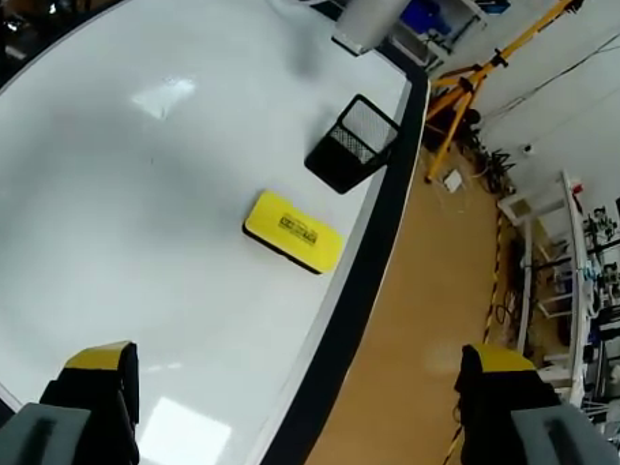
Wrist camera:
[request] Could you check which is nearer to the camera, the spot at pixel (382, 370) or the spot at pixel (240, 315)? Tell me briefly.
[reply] The spot at pixel (240, 315), it seems.
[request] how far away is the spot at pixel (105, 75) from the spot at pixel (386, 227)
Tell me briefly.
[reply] Roughly 46.8 centimetres.
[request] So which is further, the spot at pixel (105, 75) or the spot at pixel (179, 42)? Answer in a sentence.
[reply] My answer is the spot at pixel (179, 42).
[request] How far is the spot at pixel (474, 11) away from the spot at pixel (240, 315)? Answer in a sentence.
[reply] It comes to 191.6 centimetres.
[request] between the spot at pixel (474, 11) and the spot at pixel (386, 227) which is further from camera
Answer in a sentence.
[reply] It's the spot at pixel (474, 11).
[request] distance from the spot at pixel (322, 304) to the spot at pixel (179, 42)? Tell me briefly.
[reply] Around 44.4 centimetres.
